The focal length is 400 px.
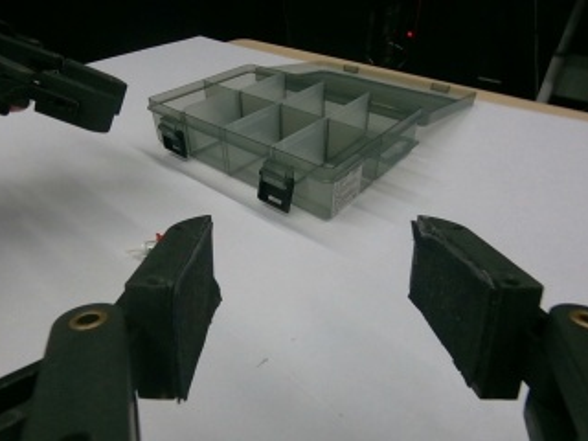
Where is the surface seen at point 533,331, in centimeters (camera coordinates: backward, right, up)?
(-7.2, 4.3, -2.0)

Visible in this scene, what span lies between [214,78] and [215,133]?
0.12 meters

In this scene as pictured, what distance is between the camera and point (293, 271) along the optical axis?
0.23 metres

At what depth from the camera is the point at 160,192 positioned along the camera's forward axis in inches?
11.74

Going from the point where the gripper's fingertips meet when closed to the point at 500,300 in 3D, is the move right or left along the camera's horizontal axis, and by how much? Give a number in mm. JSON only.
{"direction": "right", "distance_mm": 31}

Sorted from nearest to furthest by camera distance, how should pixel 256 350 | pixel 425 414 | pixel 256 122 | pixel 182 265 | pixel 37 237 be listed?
pixel 182 265 → pixel 425 414 → pixel 256 350 → pixel 37 237 → pixel 256 122

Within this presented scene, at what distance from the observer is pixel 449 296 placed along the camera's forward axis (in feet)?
0.28

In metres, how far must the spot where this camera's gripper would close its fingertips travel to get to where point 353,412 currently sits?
0.10

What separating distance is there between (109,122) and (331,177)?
0.467 ft

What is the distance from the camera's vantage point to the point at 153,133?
1.246 feet

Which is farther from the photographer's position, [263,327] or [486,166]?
[486,166]

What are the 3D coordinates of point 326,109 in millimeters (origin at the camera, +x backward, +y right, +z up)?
(-377, 30, 104)

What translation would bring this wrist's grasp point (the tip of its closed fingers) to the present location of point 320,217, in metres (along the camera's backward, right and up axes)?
(-0.160, 0.013, 0.008)

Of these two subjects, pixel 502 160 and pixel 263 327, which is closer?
pixel 263 327

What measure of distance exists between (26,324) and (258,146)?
0.17 metres

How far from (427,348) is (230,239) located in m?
0.13

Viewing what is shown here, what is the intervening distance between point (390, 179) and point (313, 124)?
2.94 inches

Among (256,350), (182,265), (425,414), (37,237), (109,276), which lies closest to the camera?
(182,265)

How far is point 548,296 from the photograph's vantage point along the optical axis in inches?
8.64

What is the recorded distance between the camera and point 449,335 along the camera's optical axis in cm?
8.7

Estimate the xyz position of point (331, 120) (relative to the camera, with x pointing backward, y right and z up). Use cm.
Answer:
(-30.1, 2.8, 7.5)

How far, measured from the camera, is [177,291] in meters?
0.07

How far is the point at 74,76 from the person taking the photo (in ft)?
0.78

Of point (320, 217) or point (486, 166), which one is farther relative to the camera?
point (486, 166)

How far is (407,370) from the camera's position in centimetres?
18.4

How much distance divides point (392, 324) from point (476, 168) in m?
0.18

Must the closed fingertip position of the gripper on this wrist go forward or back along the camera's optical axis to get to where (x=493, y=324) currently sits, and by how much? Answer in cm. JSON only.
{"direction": "back", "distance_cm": 4.0}
